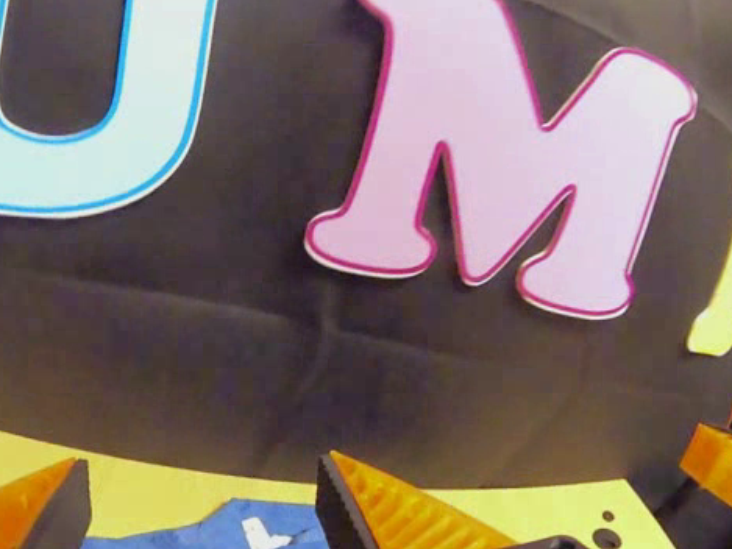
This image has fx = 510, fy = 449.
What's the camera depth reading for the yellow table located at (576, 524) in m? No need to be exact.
~0.60 meters

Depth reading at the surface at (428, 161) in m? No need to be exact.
~0.42 meters

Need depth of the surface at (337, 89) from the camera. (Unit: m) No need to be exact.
~0.39 meters

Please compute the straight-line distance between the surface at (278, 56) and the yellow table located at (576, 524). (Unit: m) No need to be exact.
~0.75 meters

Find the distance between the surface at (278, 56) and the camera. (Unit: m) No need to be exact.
~0.37 meters

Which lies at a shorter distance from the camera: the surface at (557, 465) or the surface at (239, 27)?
The surface at (239, 27)

